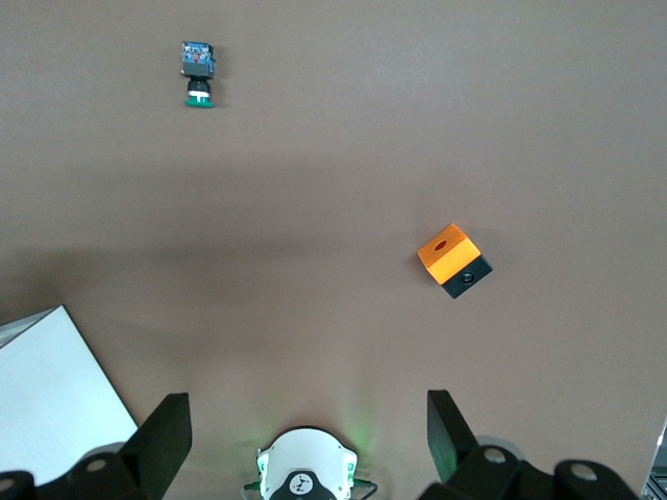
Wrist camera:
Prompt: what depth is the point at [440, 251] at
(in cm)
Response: 58.3 cm

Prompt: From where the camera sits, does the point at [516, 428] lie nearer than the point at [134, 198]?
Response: nope

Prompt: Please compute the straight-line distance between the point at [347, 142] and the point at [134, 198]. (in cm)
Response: 33.3 cm

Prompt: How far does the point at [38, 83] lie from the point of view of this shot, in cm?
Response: 55.5 cm

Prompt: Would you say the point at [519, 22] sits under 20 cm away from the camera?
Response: nope

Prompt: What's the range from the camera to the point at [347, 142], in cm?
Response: 58.3 cm

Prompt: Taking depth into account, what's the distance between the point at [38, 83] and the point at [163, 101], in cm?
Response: 17.2 cm

